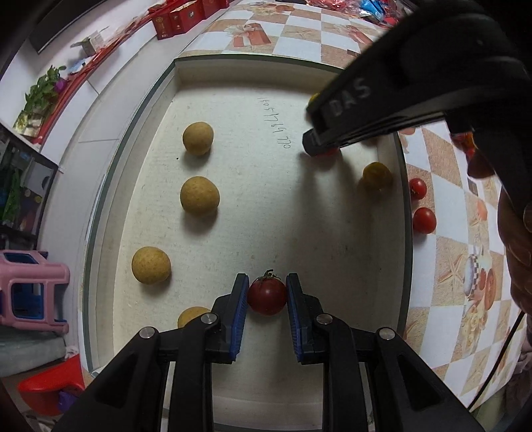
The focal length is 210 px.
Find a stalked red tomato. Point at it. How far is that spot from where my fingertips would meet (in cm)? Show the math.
Where the fingertips would meet: at (267, 280), depth ~ 13.1 cm
Stalked red tomato: at (266, 294), depth ~ 10.7 cm
Forward = object depth - fingertip depth = 10.7 - 13.1 = -2.4 cm
Right of the fingertips ~ 0.0 cm
Down from the fingertips ~ 0.2 cm
Straight-line distance = sqrt(forward**2 + right**2 + down**2) = sqrt((-2.4)**2 + 0.0**2 + 0.2**2) = 2.4 cm
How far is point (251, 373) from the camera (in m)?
0.12
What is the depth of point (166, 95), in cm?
14.9
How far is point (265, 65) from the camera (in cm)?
14.8
